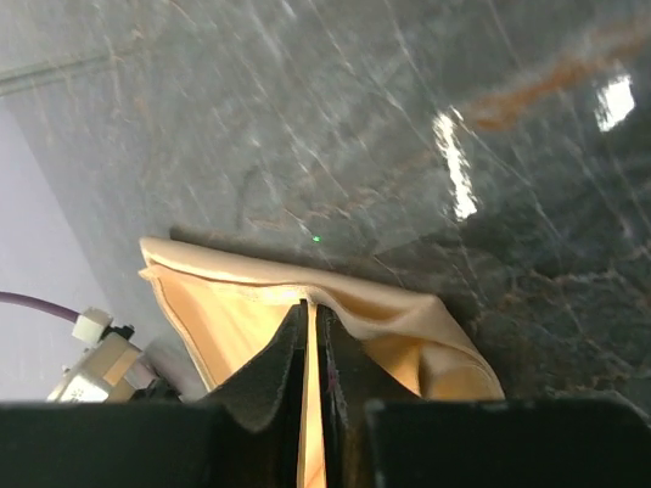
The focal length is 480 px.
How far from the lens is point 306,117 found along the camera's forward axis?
4.94 inches

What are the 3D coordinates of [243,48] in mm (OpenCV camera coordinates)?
(-23, -55, 134)

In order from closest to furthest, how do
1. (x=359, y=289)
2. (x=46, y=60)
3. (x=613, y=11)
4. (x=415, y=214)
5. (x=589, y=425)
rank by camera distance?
(x=589, y=425), (x=613, y=11), (x=415, y=214), (x=359, y=289), (x=46, y=60)

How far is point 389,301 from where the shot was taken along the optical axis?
123 mm

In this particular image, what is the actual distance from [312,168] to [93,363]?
0.220 meters

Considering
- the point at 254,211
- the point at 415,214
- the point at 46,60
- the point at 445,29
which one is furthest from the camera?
the point at 46,60

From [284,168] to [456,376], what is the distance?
77mm

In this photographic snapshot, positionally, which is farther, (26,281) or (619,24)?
(26,281)

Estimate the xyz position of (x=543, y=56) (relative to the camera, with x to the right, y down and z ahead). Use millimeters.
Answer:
(33, -28, 72)

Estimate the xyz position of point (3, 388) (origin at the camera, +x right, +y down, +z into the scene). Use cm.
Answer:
(-54.8, 24.6, 79.0)

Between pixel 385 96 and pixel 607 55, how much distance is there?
44 millimetres

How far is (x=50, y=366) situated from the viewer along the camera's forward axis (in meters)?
0.829

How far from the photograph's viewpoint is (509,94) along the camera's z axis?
7.9 cm

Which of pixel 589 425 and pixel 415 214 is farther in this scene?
pixel 415 214

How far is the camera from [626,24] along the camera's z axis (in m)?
0.062

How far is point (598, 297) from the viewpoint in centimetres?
8.2

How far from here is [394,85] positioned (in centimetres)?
9.7

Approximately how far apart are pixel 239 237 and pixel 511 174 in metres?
0.135

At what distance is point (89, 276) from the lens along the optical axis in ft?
2.794

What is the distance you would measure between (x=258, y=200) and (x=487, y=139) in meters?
0.099

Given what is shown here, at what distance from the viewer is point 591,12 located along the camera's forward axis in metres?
0.064

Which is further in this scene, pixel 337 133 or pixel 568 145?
pixel 337 133

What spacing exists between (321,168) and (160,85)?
4.11 inches
